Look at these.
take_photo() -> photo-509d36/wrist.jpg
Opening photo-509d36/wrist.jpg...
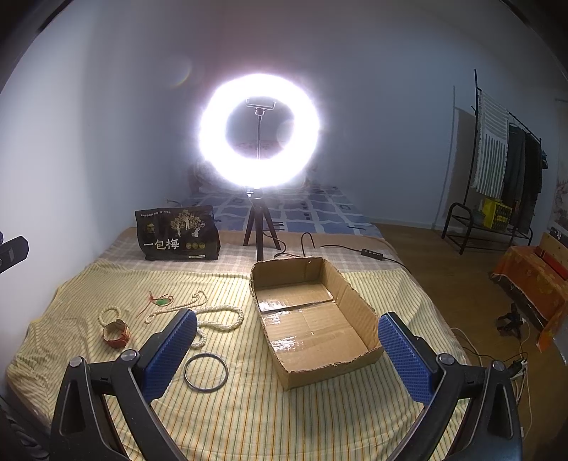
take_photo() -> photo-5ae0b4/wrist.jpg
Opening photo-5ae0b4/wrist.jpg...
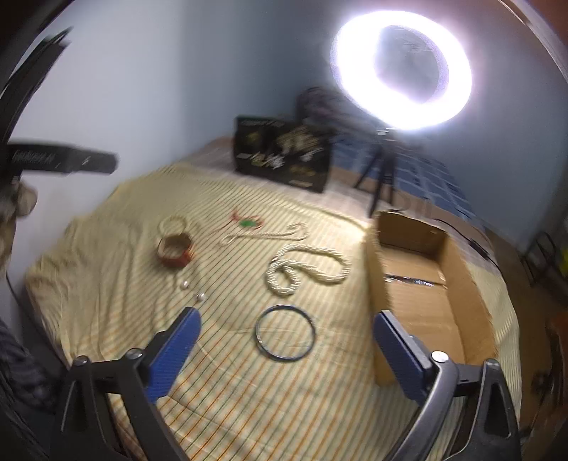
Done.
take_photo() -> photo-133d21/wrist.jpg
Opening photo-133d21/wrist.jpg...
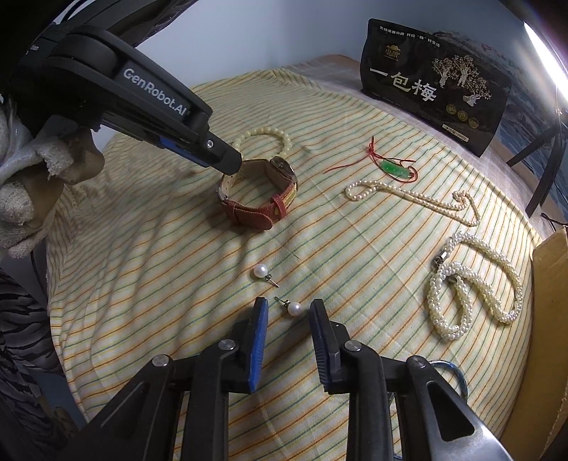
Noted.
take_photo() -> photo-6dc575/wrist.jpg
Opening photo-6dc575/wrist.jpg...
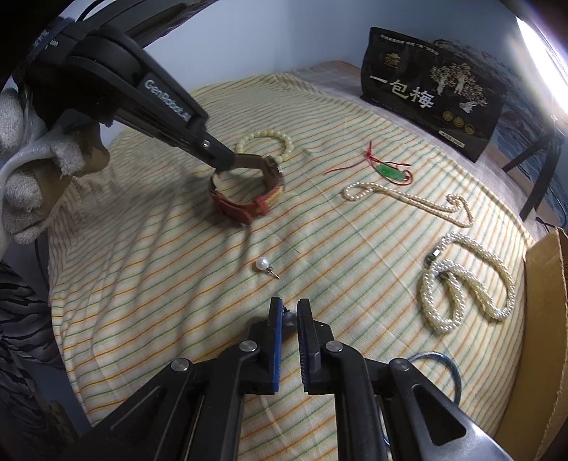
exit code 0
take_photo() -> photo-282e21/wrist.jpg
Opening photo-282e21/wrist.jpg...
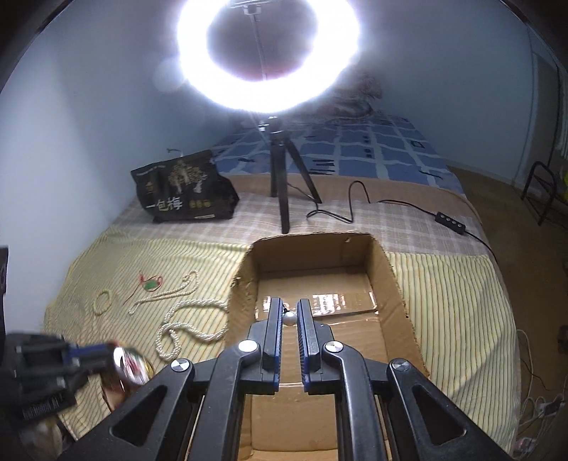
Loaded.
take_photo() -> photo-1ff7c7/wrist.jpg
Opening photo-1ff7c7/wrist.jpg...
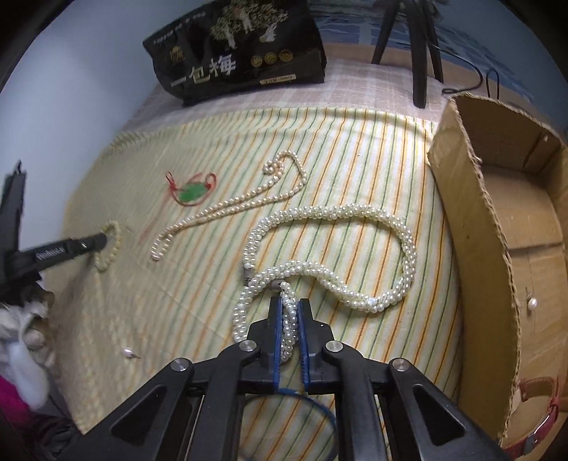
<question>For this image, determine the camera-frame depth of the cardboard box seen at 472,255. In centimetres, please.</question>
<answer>8.1 cm or so.</answer>
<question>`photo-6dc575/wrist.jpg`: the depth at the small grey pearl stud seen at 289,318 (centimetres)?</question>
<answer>I'd say 12.2 cm.</answer>
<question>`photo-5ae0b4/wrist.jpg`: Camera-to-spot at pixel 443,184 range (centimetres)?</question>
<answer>I'd say 85.2 cm.</answer>
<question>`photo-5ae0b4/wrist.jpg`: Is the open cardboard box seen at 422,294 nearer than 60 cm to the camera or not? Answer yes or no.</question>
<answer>yes</answer>
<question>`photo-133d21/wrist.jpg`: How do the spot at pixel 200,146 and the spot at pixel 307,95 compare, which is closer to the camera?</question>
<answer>The closer one is the spot at pixel 200,146.</answer>
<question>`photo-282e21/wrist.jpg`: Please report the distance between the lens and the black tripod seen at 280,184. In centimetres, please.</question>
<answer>About 37.0 cm from the camera.</answer>
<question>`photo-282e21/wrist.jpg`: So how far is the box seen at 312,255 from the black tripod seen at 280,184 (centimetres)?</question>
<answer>approx 14.7 cm</answer>
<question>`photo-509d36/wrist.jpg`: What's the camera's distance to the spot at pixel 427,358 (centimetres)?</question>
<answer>Close to 6.2 cm.</answer>
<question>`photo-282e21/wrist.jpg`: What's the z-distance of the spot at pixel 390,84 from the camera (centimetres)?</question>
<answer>102.4 cm from the camera.</answer>
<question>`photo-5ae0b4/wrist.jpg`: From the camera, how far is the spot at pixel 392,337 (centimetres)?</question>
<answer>8.1 cm from the camera.</answer>
